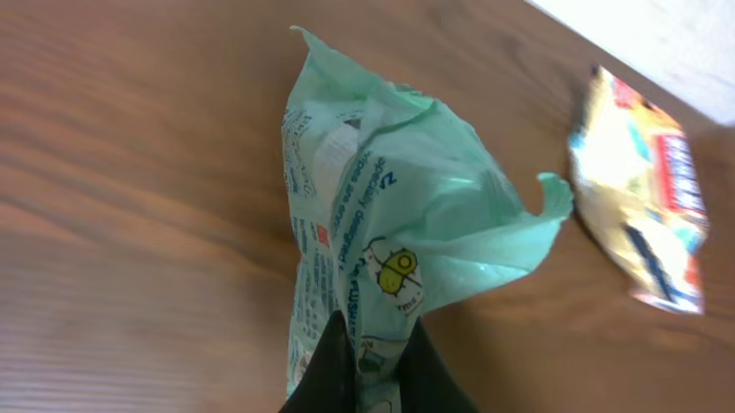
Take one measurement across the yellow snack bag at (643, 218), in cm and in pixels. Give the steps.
Actual size: about 27.1 cm
Edges: (604, 68), (667, 310)
Apparent size = sqrt((667 - 604)^2 + (310 - 68)^2) = 250 px
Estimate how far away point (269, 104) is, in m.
0.247
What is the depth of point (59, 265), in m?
0.177
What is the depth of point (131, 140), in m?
0.205
